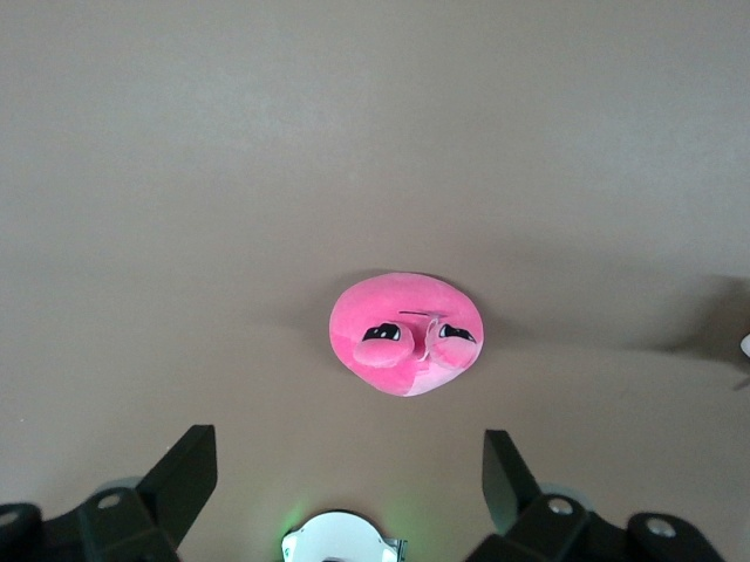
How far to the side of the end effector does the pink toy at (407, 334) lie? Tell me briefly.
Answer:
0.039 metres to the right, more or less.
